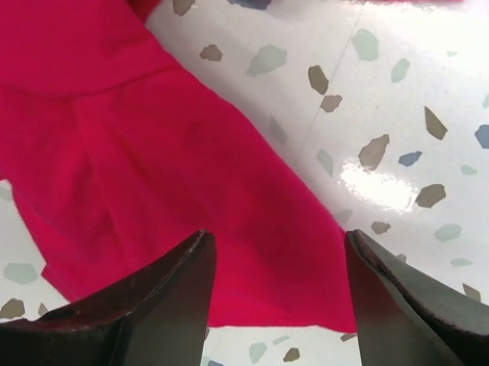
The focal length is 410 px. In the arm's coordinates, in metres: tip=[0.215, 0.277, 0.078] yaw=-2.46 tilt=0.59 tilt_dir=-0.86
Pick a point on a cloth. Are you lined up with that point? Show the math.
Cloth: at (123, 157)
Where the gripper would land: (282, 193)
Error right in the image ≈ -0.077 m
Error up in the image ≈ 0.018 m
Image right, in the arm's axes = (cos(yaw), sin(yaw)) = (cos(-2.46), sin(-2.46)) = (-0.777, -0.630)
Image up, in the arm's axes = (-sin(yaw), cos(yaw)) = (0.630, -0.777)
Move = error right × image right + error up × image up = -0.077 × (-0.777, -0.630) + 0.018 × (0.630, -0.777) = (0.071, 0.035) m
New position = tip + move = (0.215, 0.277) + (0.071, 0.035) = (0.286, 0.312) m
Length of the move = √(0.071² + 0.035²) = 0.079 m
Lined up (within 0.02 m)? 0.079 ≥ 0.02, so no
